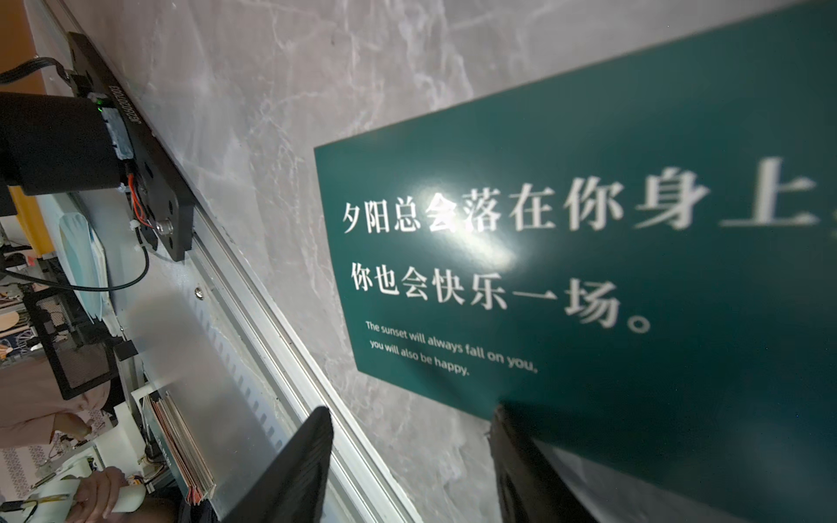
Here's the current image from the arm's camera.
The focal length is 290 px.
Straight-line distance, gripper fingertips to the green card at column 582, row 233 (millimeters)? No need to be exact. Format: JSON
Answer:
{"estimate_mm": 73}
